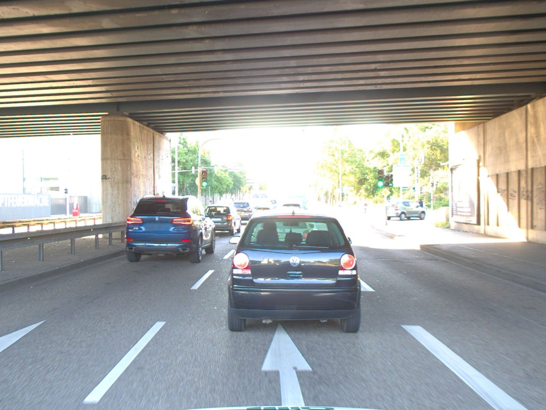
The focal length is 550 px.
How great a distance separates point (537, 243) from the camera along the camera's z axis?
59.0 feet

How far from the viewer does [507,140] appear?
21318 mm

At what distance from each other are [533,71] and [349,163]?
63.1 m

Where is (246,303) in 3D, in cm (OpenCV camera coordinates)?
(-29, 104, 610)

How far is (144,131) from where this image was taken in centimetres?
2468

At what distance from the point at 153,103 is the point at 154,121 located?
307cm

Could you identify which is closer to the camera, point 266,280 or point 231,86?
point 266,280

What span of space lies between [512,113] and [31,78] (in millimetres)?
16779

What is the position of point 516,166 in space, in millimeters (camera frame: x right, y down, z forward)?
(8955, -1355, 20469)

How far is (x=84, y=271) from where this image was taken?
495 inches

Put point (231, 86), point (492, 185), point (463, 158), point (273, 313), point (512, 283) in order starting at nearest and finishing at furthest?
1. point (273, 313)
2. point (512, 283)
3. point (231, 86)
4. point (492, 185)
5. point (463, 158)

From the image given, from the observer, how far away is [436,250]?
702 inches

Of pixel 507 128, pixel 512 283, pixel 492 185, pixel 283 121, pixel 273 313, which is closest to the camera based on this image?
pixel 273 313

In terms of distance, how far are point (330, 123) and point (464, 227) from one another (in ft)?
26.4

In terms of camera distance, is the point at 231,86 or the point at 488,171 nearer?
the point at 231,86

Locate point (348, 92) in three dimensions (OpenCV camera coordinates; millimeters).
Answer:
(2887, -4107, 21210)

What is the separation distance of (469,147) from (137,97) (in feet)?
50.2

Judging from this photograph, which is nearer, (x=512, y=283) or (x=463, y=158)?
(x=512, y=283)

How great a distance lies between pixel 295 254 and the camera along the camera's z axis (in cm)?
605

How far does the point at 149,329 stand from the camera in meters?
6.80

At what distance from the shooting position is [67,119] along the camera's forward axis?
79.4ft

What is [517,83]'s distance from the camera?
2016 centimetres

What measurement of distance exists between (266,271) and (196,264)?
8448mm
